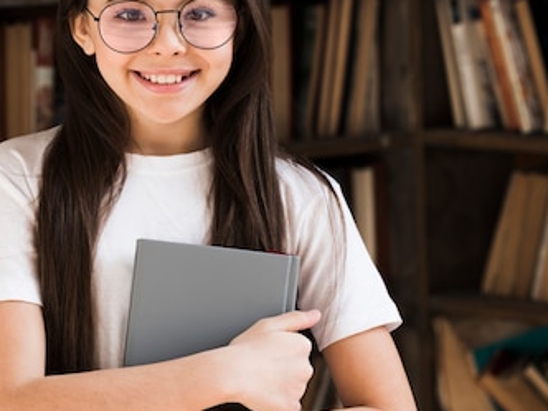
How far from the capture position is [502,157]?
371 centimetres

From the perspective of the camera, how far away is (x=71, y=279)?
160 centimetres

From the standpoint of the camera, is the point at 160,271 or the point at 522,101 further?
the point at 522,101

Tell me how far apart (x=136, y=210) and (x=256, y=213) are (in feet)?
0.39

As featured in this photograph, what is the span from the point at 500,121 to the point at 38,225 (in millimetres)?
2048

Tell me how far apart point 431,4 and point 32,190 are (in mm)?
2034

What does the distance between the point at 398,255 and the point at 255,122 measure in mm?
1972

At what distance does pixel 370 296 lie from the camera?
1687mm

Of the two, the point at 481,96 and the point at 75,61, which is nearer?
the point at 75,61

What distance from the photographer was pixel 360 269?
1.70m

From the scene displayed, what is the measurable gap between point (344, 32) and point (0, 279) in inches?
78.8

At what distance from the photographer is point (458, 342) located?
3.60 meters

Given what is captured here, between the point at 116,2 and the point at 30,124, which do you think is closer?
the point at 116,2

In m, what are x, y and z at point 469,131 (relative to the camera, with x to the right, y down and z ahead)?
(0.40, -0.15, 3.49)

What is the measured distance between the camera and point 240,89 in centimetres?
169

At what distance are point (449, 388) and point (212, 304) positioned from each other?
2.10 meters

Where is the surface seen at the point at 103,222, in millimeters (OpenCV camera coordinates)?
(-165, 16, 1639)

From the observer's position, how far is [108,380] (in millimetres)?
1529

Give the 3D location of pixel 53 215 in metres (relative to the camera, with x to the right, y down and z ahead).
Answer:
(-0.21, 0.01, 1.62)

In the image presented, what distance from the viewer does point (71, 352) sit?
5.30 ft

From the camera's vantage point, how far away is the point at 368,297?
66.3 inches
